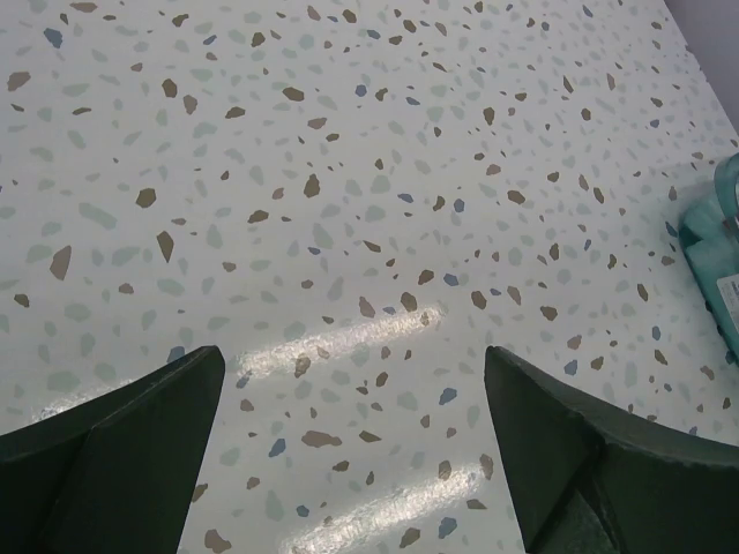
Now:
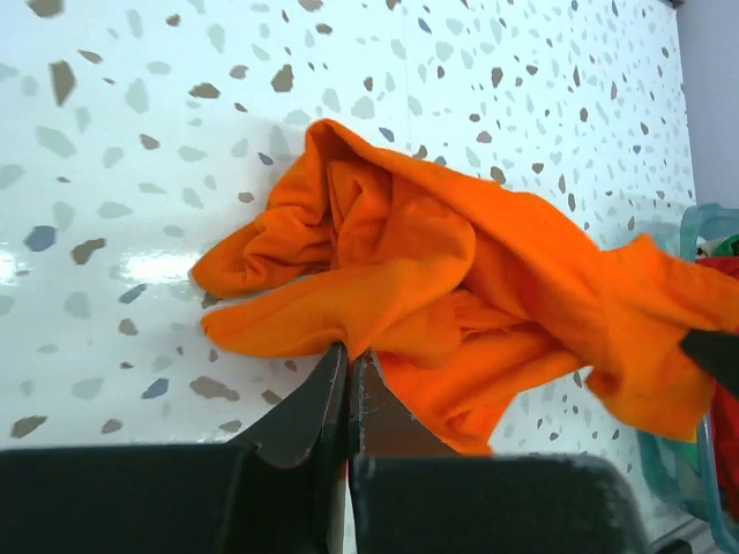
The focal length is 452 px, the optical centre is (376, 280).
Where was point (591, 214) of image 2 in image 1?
[624, 199]
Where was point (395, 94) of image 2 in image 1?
[403, 163]
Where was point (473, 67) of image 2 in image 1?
[465, 116]
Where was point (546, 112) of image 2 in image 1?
[547, 126]
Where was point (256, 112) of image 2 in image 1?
[299, 218]
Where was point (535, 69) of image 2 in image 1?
[524, 95]
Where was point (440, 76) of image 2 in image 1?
[438, 135]
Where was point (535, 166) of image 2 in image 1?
[550, 177]
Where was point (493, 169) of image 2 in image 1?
[510, 192]
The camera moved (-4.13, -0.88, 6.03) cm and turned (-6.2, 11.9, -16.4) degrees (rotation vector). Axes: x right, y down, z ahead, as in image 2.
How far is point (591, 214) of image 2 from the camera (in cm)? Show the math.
Same point in image 1: (624, 199)
Lens distortion: small
With the camera's turn undone = (624, 199) rotated by (6.2, -11.9, 16.4) degrees = (535, 214)
Shift in x = 535 − 591 = -56 px
Pixels from centre = 535 − 376 = 159 px
Depth = (focal length × move right − pixels from centre × move ahead) / shift = (452 × (-4.13) − 159 × 6.03) / (-56) = (-1866.76 − 958.77) / (-56) = -2825.53 / (-56) = 50.5 cm
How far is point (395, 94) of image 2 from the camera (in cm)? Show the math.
Same point in image 1: (403, 163)
Lens distortion: small
With the camera's turn undone = (403, 163) rotated by (6.2, -11.9, 16.4) degrees = (350, 109)
Shift in x = 350 − 395 = -45 px
Pixels from centre = 350 − 376 = -26 px
Depth = (focal length × move right − pixels from centre × move ahead) / shift = (452 × (-4.13) − (-26) × 6.03) / (-45) = (-1866.76 − (-156.78)) / (-45) = -1709.98 / (-45) = 38.0 cm
